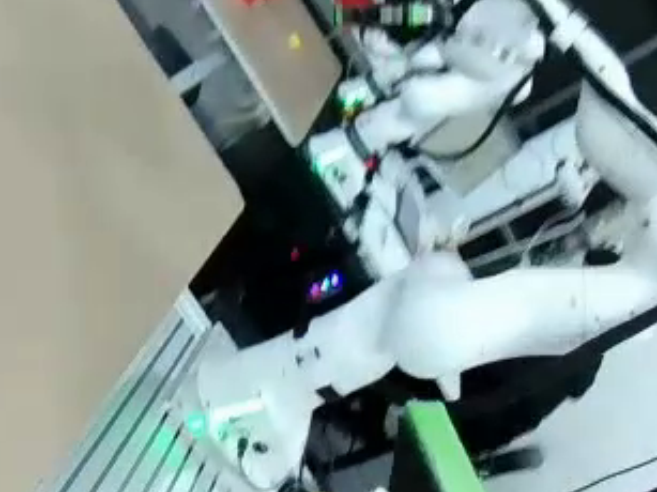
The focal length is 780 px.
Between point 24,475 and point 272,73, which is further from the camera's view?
point 272,73

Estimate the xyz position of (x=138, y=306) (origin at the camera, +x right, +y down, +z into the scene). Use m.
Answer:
(-0.193, 0.063, 0.775)

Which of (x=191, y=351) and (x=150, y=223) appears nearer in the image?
(x=150, y=223)

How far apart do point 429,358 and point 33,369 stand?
46.2cm

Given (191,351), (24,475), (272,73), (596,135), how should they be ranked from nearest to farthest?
(24,475) < (596,135) < (191,351) < (272,73)

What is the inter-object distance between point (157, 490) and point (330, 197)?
1.391m

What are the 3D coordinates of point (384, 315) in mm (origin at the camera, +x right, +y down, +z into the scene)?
(72, 88, 990)

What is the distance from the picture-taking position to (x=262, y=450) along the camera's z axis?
106.6cm

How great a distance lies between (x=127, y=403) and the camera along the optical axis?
90.8 cm

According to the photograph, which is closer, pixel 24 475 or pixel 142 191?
pixel 24 475

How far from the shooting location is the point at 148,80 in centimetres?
105.7

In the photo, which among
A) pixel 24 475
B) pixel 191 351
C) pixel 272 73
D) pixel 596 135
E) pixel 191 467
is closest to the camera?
pixel 24 475

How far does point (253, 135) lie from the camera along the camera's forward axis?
2.245 metres

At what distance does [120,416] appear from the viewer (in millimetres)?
885

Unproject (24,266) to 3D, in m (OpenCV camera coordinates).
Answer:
(-0.262, 0.019, 0.637)

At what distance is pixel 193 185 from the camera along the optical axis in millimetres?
1035

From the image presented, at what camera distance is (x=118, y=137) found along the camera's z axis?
89.8 centimetres

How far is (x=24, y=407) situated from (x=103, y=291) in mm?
188

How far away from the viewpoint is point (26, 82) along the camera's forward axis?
76.6cm

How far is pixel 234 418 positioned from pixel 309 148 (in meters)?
1.252

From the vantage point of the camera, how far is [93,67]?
920 mm

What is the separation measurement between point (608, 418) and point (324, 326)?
2658mm

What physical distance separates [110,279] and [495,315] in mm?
420
